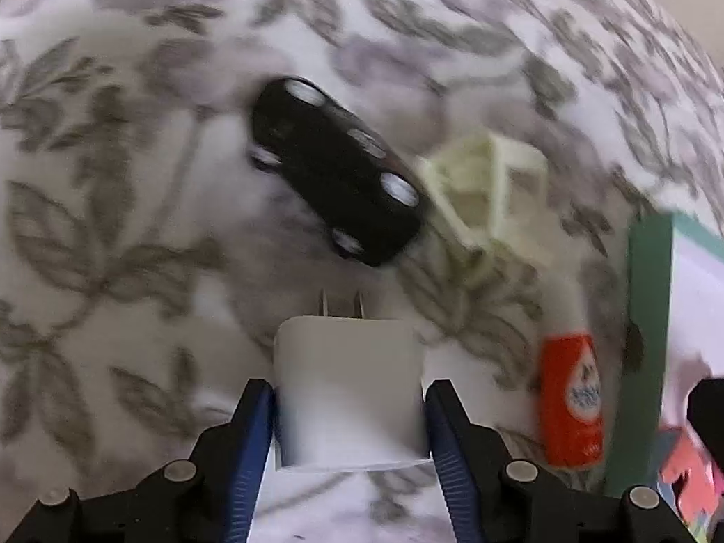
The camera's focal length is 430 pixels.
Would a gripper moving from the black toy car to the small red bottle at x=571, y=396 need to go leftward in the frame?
no
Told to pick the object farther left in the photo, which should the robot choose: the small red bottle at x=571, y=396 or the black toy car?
the black toy car
